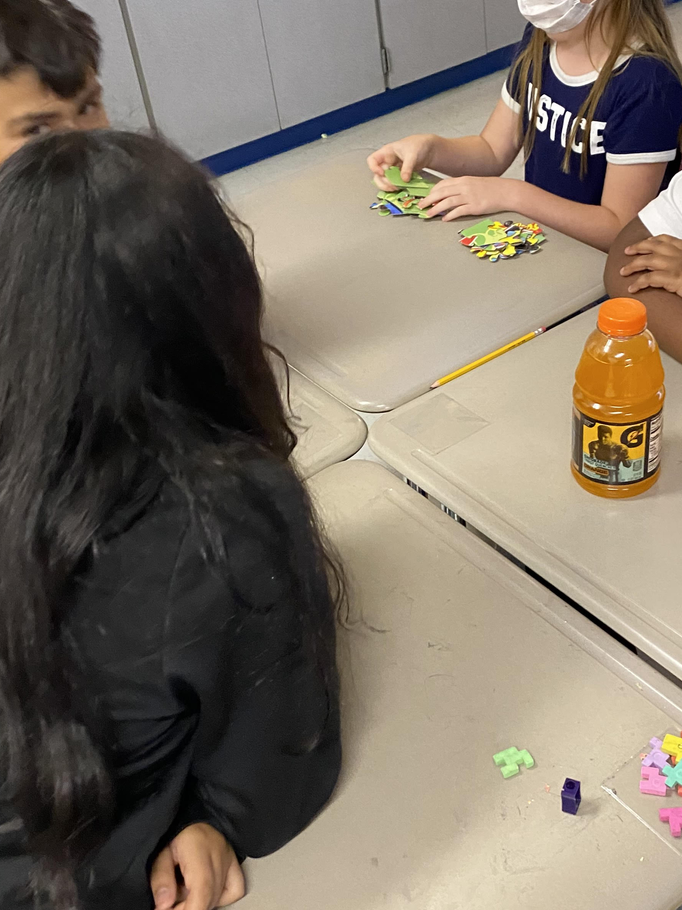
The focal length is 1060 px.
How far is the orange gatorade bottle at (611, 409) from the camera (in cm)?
121.8
